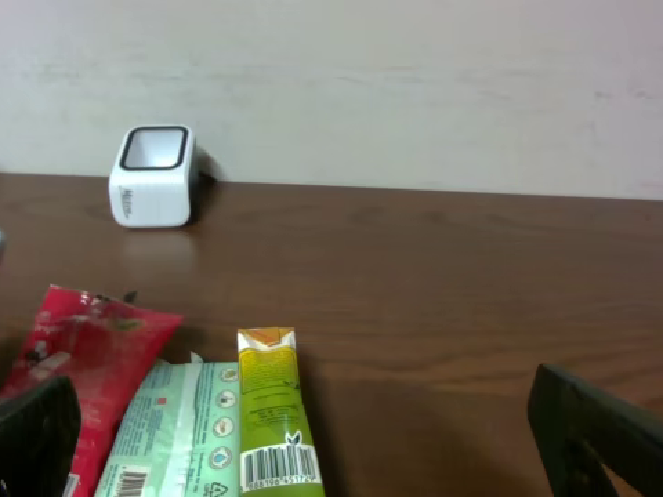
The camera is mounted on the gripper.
**Question:** If the gripper were directly over the barcode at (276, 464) but should be over the green packet at (176, 447), which way should it shift to correct the error, right or left?
**Answer:** Left.

**Question:** If the green packet at (176, 447) and the barcode swapped places, which way would the barcode have to move across the image, left or right?
**Answer:** Left.

